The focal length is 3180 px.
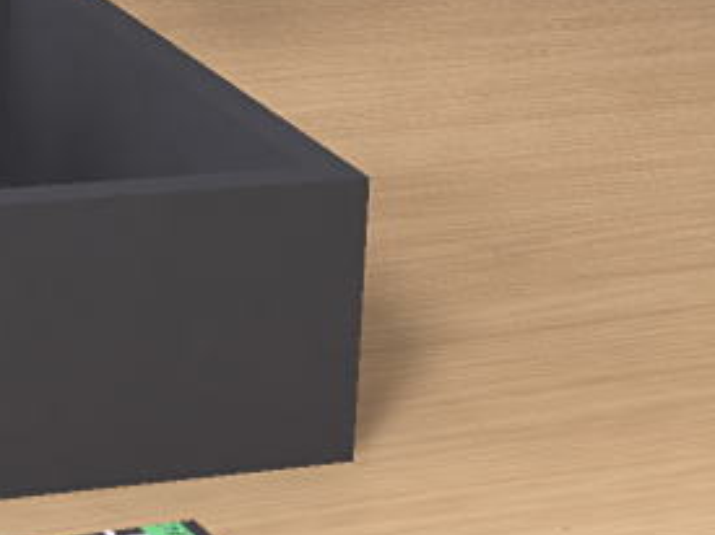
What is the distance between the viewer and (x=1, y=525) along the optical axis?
750 mm

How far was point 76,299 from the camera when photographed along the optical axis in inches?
29.82

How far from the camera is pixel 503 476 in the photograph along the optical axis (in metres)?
0.799

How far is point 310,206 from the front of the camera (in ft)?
2.545
